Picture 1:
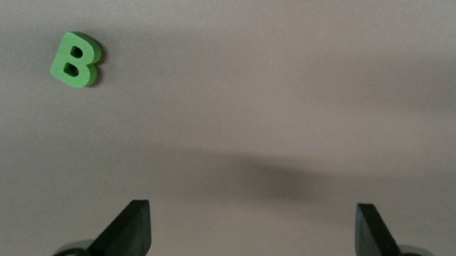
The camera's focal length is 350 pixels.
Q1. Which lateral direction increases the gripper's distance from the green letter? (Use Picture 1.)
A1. right

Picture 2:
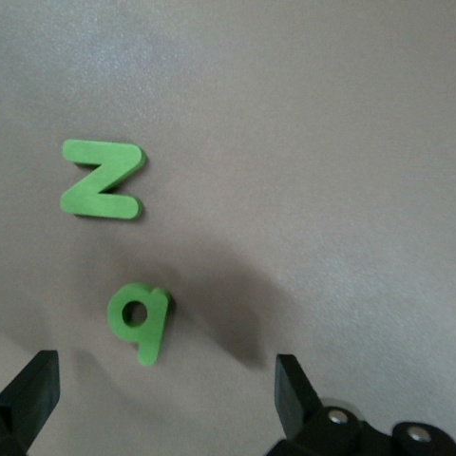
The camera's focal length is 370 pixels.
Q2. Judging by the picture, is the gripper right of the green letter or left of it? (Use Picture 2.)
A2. right

